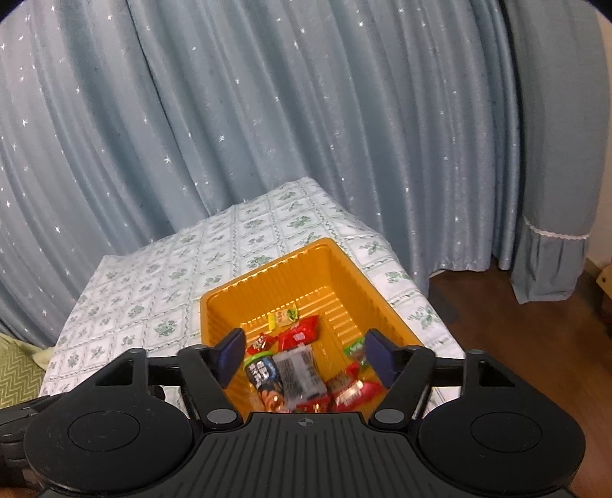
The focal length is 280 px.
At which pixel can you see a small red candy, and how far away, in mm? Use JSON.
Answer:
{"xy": [260, 344], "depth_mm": 368}

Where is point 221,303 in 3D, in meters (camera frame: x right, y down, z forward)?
(-0.125, 0.057, 0.416)

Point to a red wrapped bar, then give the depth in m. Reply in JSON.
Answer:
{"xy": [300, 333], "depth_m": 0.351}

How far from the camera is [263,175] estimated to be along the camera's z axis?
0.87 meters

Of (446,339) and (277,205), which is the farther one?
(277,205)

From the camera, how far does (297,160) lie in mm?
841

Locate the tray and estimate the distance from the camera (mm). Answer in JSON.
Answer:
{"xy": [367, 284], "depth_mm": 323}

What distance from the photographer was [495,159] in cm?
95.8

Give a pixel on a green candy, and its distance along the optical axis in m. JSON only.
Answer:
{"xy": [354, 348], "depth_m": 0.322}

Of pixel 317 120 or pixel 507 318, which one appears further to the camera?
pixel 507 318

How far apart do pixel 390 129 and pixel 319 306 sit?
2.227ft

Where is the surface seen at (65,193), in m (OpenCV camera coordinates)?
(-0.830, -0.251, 0.712)

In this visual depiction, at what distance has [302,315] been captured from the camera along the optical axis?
41.1 centimetres

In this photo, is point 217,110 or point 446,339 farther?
point 217,110

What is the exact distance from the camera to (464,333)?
1.10m

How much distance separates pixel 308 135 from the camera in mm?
853

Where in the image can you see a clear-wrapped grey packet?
(298, 370)

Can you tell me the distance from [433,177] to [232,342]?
1.18 m

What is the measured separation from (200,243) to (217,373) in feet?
2.21

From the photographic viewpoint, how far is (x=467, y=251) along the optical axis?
125.5cm

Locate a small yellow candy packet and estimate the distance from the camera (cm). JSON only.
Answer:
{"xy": [283, 317], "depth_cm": 40.7}

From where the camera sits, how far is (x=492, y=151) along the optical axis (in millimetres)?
928

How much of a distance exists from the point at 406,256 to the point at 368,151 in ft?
1.48
